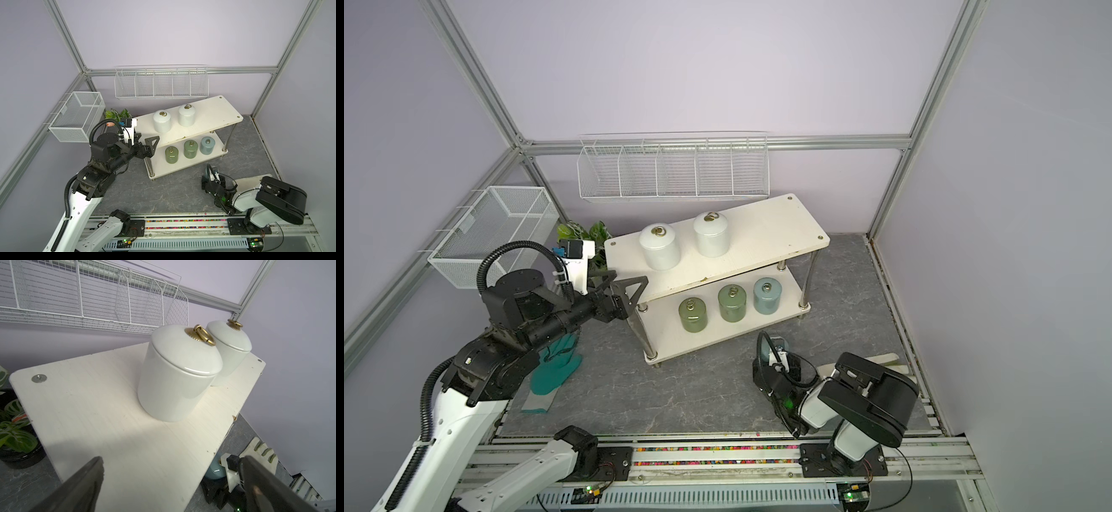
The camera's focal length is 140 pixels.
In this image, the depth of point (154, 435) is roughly 150 millimeters.
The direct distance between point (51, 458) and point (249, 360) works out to 426 millimeters.
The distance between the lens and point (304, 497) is 586 millimeters.
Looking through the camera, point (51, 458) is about 110 millimeters away.
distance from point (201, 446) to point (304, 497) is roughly 776 millimeters
